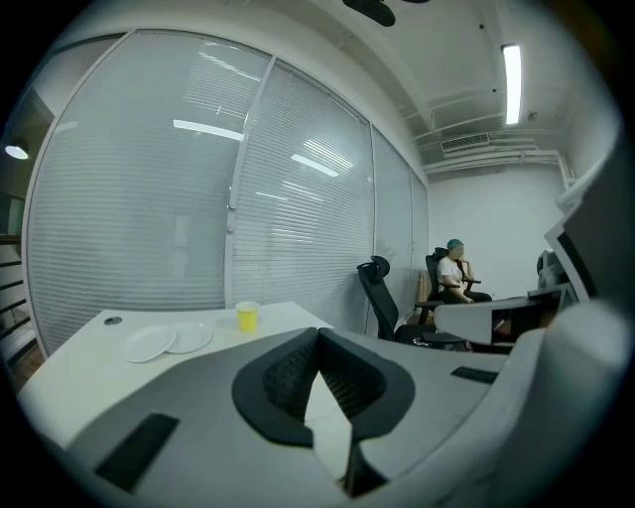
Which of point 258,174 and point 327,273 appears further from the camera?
point 327,273

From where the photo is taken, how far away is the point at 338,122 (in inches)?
36.28

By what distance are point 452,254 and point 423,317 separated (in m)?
0.962

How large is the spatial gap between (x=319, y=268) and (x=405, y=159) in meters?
2.037

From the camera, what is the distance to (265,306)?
0.588m

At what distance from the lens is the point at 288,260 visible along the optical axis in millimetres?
734

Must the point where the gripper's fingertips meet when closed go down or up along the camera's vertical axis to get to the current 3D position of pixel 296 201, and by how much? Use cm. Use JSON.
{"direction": "up", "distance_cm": 30.8}

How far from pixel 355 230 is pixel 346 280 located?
1.175 feet

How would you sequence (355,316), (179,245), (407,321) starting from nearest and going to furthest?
(179,245) → (355,316) → (407,321)

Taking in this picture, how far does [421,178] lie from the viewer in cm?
218.7

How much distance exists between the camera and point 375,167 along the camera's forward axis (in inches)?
47.38

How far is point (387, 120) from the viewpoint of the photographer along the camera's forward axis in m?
1.452

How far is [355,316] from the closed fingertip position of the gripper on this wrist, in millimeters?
1128

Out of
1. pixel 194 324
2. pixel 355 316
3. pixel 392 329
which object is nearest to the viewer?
pixel 194 324

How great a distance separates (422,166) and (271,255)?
10.724 feet

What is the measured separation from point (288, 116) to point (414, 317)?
8.893ft

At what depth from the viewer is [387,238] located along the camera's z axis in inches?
52.69

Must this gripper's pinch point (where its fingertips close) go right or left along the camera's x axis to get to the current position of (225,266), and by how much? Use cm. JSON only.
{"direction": "left", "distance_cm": 36.5}

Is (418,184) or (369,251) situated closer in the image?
(369,251)

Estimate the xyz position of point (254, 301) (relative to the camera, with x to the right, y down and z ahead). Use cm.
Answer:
(-27.8, 22.8, 63.3)

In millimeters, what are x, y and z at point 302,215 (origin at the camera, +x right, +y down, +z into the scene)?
(-71, -187, 771)

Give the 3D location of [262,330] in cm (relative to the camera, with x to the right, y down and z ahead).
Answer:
(-15.8, 23.7, 39.8)

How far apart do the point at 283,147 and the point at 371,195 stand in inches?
31.59

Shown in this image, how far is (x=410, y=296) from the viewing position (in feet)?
6.104

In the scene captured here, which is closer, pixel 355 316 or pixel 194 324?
pixel 194 324

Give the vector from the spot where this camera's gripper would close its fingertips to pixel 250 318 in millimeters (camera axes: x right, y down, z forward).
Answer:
(-192, 138, 270)

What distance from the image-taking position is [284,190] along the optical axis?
69.9 centimetres
